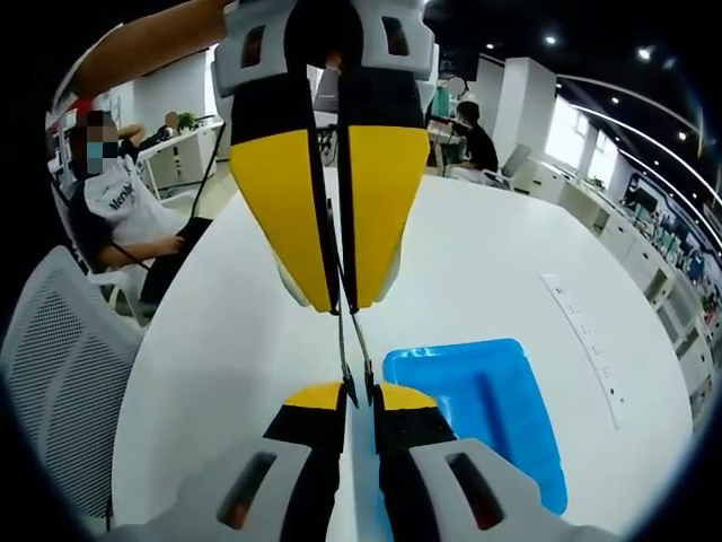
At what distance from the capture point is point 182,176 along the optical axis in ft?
8.099

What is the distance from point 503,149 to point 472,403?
4.355 meters

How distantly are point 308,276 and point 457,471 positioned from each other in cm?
6.9

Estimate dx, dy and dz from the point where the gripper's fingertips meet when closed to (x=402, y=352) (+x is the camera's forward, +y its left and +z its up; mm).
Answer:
(32, -22, 9)

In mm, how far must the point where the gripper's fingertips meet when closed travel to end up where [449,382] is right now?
102

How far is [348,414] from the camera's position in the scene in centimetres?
16.7

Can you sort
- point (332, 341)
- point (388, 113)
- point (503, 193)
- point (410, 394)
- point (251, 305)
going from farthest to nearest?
point (503, 193) → point (251, 305) → point (332, 341) → point (410, 394) → point (388, 113)

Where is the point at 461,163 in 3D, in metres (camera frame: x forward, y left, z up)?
(2.113, -1.012, 1.162)

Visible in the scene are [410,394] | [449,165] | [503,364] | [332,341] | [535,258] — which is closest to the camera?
[410,394]

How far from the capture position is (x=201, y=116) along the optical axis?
2.779 meters

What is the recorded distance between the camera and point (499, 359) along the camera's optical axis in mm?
177

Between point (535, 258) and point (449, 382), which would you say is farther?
point (535, 258)

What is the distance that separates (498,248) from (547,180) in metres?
3.084

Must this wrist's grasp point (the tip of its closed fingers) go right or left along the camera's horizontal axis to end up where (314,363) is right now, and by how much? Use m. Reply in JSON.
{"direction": "left", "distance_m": 0.048}

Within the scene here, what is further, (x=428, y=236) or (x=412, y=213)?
(x=412, y=213)

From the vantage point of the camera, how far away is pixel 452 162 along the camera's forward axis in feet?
6.925

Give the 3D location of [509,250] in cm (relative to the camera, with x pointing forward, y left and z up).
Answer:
(38.0, -26.9, 4.8)

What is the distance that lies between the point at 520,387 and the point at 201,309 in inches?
12.86

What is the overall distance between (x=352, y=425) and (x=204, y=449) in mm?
127

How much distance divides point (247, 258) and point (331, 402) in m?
0.270

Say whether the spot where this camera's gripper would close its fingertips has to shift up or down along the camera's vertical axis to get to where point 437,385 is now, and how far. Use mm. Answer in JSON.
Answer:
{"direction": "down", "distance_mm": 34}

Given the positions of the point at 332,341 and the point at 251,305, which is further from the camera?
the point at 251,305

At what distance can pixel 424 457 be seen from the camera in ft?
0.165

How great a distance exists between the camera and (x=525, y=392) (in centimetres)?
14.2

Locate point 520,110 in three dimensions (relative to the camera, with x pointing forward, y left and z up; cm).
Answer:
(245.4, -248.0, 262.2)

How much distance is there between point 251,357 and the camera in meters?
0.194

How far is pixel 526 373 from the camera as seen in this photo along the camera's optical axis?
0.147 metres
